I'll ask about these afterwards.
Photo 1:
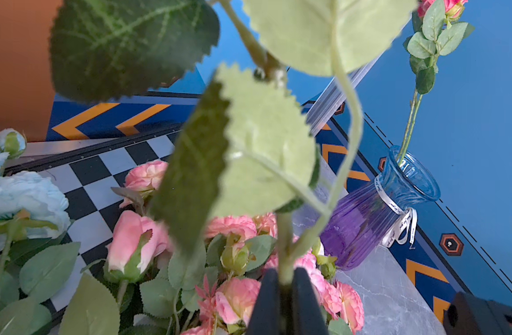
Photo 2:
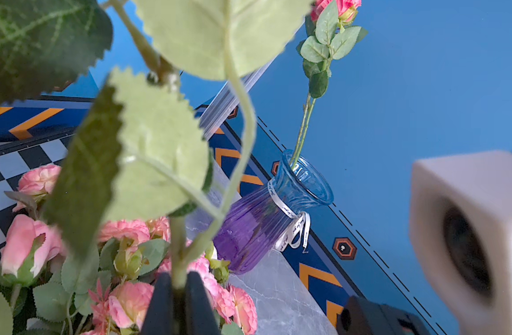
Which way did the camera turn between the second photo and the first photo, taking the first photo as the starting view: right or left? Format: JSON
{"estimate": "right"}
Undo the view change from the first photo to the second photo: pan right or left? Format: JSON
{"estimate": "left"}
